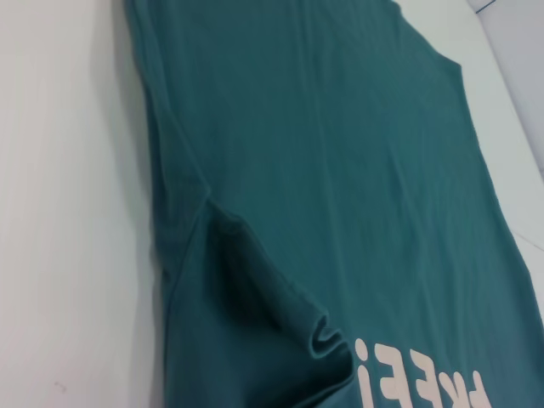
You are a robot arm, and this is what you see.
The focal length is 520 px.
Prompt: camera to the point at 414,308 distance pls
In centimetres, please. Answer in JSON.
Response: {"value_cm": 38.4}

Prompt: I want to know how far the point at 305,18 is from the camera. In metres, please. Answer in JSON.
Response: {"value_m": 0.459}

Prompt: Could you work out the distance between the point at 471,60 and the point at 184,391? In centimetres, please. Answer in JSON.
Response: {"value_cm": 81.9}

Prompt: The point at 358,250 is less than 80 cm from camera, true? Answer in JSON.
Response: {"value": true}

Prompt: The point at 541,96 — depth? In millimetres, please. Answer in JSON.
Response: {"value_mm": 934}

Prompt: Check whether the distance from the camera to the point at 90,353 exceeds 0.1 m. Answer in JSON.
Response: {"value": true}

